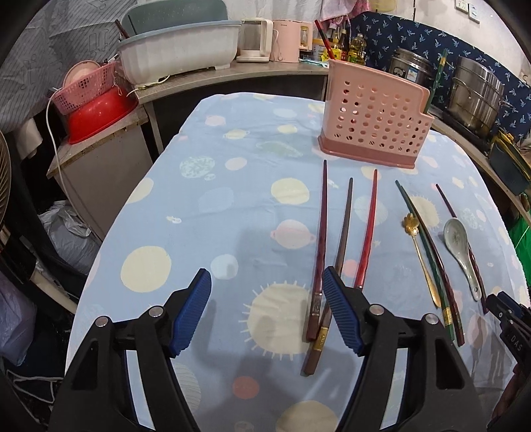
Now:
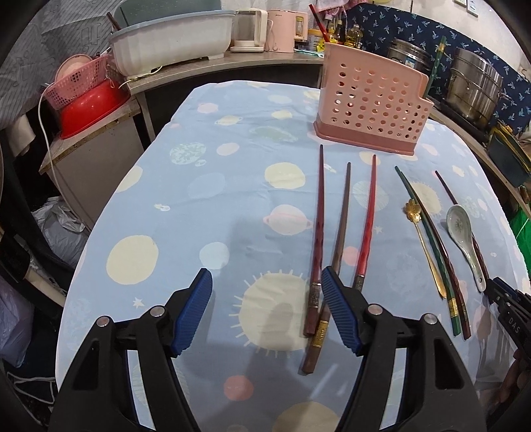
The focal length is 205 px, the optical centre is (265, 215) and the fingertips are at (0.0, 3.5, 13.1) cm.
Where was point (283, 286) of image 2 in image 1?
[287, 296]
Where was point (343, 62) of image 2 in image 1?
[347, 80]
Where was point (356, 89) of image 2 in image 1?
[359, 106]
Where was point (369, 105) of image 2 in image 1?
[372, 121]
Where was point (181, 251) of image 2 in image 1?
[192, 262]
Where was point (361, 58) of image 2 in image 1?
[364, 76]
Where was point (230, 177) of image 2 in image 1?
[238, 192]
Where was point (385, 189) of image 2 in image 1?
[385, 204]
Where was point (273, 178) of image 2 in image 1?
[279, 193]
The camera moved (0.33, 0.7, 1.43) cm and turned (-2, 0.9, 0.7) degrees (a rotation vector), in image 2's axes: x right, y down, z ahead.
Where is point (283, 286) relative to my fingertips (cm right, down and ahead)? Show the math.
Same point in image 1: (287, 296)
Lens distortion: small
Without the rotation = (287, 296) rotated by (2, -0.9, -0.7) degrees = (284, 287)
Parallax in x = 284 - 283 = 1 px, too small to triangulate
Depth by eye ~ 14.9 cm
Right of the camera ~ 1.3 cm
Down from the camera ~ 5.4 cm
From the fingertips = (right, down, depth) - fingertips = (1.3, 5.4, 14.9) - (0.0, 3.5, 13.1) = (1.3, 1.9, 1.8) cm
Would the fingertips close on that exact spot? no
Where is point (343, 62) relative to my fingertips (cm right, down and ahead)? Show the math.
Same point in image 1: (347, 80)
Lens distortion: too large to triangulate
Depth by eye ~ 19.3 cm
Right of the camera ~ 9.9 cm
Down from the camera ~ -19.5 cm
From the fingertips = (right, down, depth) - fingertips = (9.9, -19.5, 19.3) - (0.0, 3.5, 13.1) = (9.9, -23.0, 6.2) cm
Would the fingertips close on that exact spot? no
